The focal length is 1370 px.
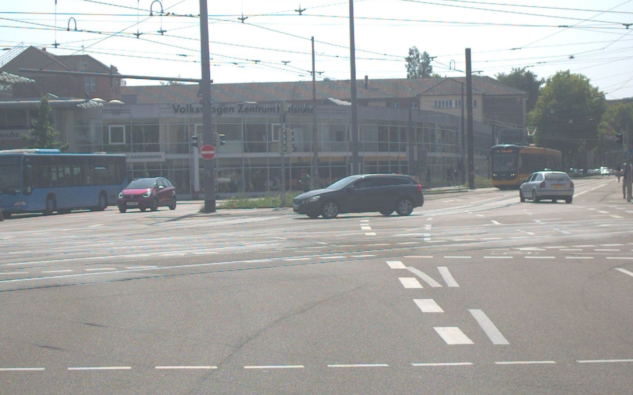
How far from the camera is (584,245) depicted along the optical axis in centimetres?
2648

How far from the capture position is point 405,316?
1529cm

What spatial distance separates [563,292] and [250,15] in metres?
16.9

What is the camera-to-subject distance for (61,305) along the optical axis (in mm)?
16250

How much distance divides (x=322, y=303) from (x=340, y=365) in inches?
202

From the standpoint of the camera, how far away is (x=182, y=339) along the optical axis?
43.0 ft

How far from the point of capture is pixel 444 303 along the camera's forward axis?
16.8 m

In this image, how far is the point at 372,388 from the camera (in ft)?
33.7

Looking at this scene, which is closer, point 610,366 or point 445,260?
point 610,366

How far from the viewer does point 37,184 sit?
60.7 m

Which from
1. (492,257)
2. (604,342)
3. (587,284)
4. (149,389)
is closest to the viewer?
(149,389)

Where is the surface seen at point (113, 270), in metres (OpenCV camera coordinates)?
(-3.23, 1.16, 21.72)

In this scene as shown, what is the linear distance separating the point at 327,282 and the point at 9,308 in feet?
17.0

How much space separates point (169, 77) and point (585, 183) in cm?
1948

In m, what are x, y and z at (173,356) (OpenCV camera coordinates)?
(-1.24, 1.38, 11.89)

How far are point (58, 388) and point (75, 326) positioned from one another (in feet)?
13.4

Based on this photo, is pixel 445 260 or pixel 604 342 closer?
pixel 604 342

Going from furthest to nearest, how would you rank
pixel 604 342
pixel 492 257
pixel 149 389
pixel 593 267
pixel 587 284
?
pixel 492 257, pixel 593 267, pixel 587 284, pixel 604 342, pixel 149 389

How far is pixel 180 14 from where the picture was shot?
32307 millimetres

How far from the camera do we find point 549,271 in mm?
21133

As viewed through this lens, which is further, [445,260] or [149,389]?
[445,260]

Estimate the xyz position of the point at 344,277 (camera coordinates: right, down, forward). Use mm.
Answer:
(408, 1155, 19981)

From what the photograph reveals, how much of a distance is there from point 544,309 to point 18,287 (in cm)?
722
